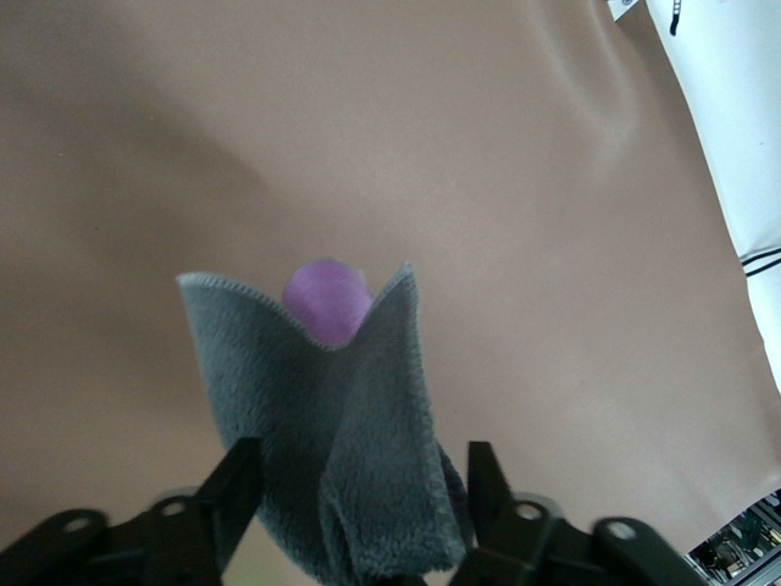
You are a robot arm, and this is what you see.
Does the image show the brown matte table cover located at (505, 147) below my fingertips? No
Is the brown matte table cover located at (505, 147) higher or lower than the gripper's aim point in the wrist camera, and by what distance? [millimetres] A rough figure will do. 187 mm up
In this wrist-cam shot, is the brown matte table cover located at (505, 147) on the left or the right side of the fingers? Right
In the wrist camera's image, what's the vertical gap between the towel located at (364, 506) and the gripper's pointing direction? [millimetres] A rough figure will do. 10 mm down
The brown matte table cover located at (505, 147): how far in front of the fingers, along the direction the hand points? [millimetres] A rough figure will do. ~330 mm
